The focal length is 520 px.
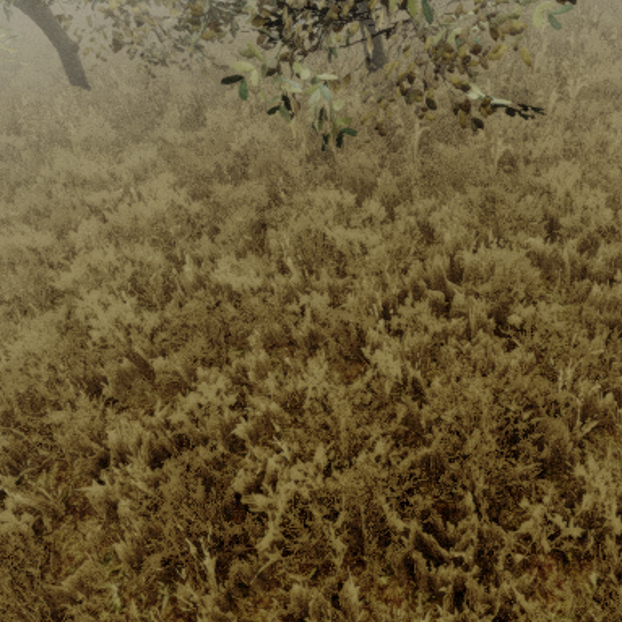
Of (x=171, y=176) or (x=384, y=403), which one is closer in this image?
(x=384, y=403)

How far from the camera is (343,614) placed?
291 cm

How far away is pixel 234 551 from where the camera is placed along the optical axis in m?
3.13

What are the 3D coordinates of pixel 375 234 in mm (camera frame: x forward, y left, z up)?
(5281, -689, 790)

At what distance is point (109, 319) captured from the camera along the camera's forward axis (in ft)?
15.0

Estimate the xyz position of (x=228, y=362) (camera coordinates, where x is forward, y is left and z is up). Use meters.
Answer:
(4.73, 0.70, -0.45)

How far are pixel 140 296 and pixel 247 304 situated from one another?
117 cm

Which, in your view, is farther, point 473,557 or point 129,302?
point 129,302

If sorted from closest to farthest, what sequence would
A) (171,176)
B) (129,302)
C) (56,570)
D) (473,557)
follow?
(473,557)
(56,570)
(129,302)
(171,176)

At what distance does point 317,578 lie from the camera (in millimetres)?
3125

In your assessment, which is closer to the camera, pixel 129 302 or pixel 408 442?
pixel 408 442

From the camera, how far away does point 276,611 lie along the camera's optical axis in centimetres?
295

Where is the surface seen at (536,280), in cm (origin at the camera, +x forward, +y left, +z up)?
(391, -179, 25)

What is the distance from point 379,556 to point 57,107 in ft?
33.1

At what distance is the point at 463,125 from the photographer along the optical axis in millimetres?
4589

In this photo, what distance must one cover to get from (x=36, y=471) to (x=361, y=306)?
9.17 feet

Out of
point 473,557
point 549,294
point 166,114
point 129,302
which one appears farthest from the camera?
point 166,114

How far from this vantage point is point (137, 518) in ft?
11.5

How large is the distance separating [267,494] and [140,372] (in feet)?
6.18

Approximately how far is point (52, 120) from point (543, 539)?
934 cm

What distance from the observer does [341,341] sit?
14.6 ft

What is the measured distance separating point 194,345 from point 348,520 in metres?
2.03

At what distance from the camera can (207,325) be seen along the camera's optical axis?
4689 mm
